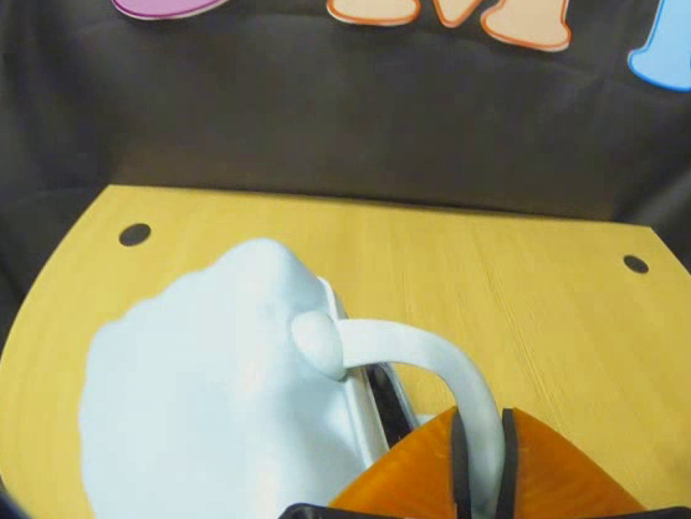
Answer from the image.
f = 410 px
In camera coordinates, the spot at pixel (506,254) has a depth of 56.0 cm.
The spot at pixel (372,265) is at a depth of 53.6 cm.
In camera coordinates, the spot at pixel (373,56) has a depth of 46.6 cm.
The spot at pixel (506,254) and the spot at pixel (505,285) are 7.7 cm apart.
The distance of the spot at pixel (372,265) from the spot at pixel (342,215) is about 12.7 cm.
